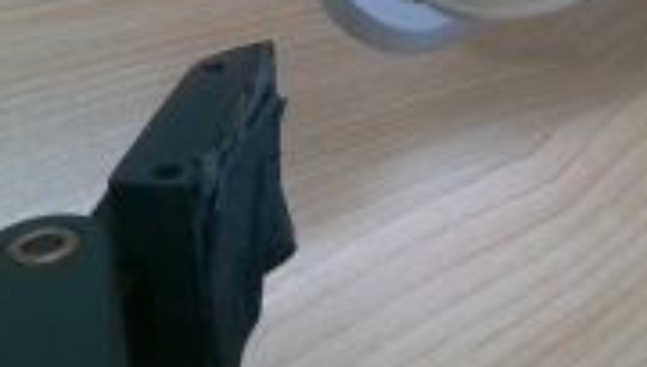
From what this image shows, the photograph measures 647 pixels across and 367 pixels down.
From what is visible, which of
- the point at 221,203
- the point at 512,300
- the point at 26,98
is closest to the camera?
the point at 221,203

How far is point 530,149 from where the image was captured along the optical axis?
0.22m

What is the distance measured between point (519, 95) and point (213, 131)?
165 mm

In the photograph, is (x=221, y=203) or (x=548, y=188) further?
(x=548, y=188)

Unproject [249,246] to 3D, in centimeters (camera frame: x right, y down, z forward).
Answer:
(-0.8, 0.7, 9.2)

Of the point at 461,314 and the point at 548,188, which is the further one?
the point at 548,188

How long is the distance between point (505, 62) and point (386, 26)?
4.5 centimetres

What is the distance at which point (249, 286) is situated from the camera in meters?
0.09

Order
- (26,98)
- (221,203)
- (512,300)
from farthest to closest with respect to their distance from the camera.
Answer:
(512,300)
(26,98)
(221,203)

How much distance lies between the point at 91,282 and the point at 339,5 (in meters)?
0.16

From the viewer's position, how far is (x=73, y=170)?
0.18m

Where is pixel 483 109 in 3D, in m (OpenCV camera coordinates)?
(0.047, -0.022, 0.224)

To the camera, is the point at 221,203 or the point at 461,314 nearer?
the point at 221,203

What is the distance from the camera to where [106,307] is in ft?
0.21

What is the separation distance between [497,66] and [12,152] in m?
0.14

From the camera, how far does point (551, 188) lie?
22.2 centimetres

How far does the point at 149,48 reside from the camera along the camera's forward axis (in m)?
0.20

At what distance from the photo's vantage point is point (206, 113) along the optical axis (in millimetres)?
87

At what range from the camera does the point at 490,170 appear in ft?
0.71

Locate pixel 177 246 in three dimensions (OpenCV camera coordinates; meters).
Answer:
(-0.013, 0.006, 0.075)

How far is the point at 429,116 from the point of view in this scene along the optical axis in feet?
0.71

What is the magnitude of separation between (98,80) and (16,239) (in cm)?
12.2
